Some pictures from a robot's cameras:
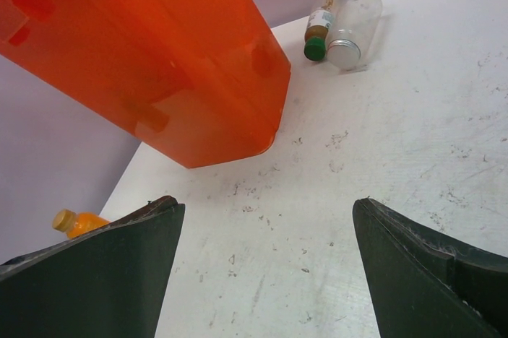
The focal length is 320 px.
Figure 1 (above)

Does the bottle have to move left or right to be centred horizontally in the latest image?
left
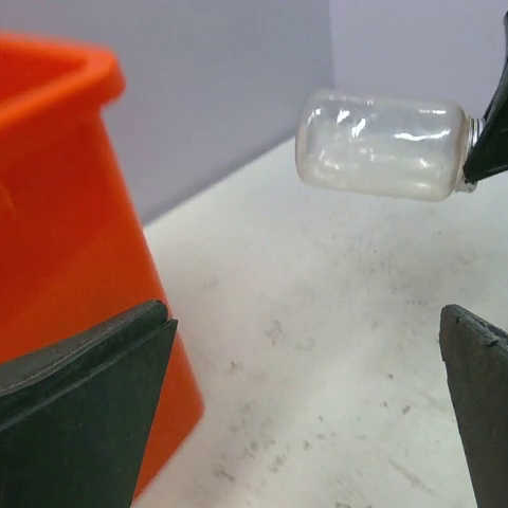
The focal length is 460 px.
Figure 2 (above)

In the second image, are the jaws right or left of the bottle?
left
